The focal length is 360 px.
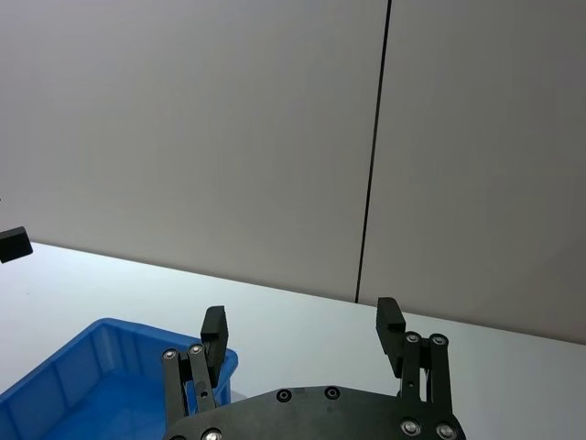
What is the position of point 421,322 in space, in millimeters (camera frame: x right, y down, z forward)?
(190, 148, 523)

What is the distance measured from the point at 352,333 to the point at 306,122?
29.8cm

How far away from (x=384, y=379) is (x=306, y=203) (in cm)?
25.6

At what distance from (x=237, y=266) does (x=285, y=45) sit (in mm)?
348

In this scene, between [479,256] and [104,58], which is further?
[104,58]

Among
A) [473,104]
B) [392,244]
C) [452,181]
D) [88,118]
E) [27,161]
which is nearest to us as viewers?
[473,104]

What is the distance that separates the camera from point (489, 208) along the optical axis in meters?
0.461

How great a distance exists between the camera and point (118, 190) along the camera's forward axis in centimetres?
62.5

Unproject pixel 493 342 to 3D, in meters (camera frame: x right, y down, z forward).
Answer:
(0.276, 0.166, 0.486)

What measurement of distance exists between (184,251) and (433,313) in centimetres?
42.1

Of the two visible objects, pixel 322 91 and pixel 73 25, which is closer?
pixel 322 91

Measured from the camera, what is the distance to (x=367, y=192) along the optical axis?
50.6 cm

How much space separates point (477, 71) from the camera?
41.1 cm

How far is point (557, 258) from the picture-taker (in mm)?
458

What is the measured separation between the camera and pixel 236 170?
548 mm

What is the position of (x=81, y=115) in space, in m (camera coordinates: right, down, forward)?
(-0.345, -0.172, 0.591)

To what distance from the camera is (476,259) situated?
490 millimetres

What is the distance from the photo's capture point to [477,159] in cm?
44.5

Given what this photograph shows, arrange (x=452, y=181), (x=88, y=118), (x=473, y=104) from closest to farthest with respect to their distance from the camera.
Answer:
(x=473, y=104)
(x=452, y=181)
(x=88, y=118)

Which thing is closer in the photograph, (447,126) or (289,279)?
(447,126)

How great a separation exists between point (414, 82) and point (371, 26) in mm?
84

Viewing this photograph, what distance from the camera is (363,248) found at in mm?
538

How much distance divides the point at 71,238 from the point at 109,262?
0.370 feet
